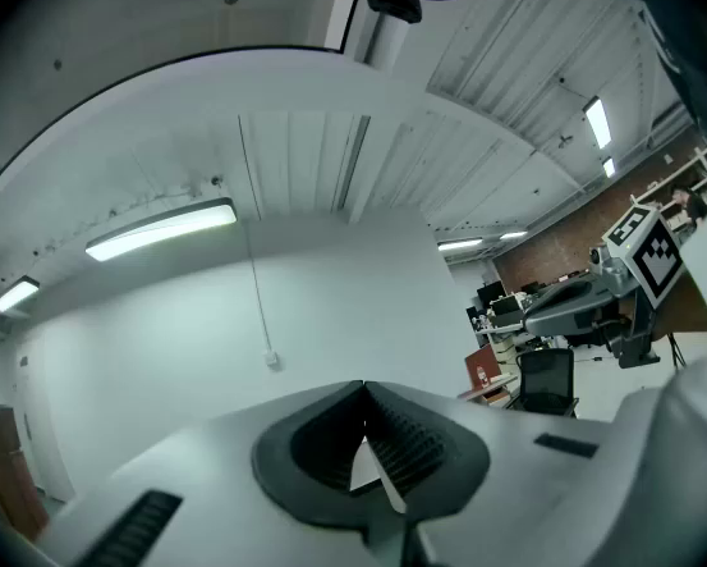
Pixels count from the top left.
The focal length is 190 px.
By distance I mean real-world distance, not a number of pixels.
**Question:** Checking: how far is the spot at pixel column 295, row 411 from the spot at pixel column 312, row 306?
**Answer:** 161.0 centimetres

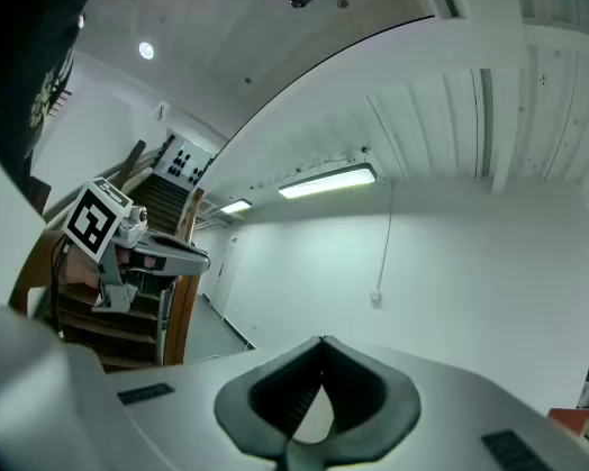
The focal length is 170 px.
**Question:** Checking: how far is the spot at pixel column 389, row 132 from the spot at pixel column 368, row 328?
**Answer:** 183.6 centimetres

